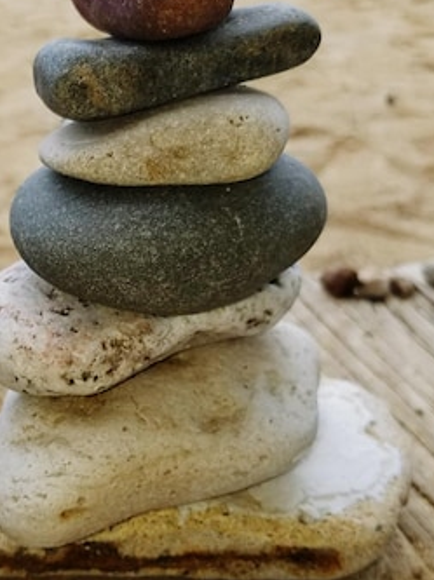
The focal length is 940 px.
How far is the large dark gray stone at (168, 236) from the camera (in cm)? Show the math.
Opposite edges: (12, 238), (325, 224)
Actual span: about 7.3 cm
Span in pixels = sqrt((325 - 12)^2 + (238 - 224)^2) = 313 px
Depth = focal length * actual span / span in pixels = 940 * 7.3 / 313 = 21.9 cm
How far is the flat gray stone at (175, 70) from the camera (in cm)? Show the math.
Opposite edges: (34, 88), (320, 37)
Actual span: about 6.6 cm
Span in pixels = sqrt((320 - 34)^2 + (88 - 37)^2) = 291 px
Depth = focal length * actual span / span in pixels = 940 * 6.6 / 291 = 21.3 cm
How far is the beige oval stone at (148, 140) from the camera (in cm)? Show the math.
Opposite edges: (42, 164), (287, 115)
Actual span: about 5.7 cm
Span in pixels = sqrt((287 - 42)^2 + (164 - 115)^2) = 250 px
Depth = focal length * actual span / span in pixels = 940 * 5.7 / 250 = 21.4 cm
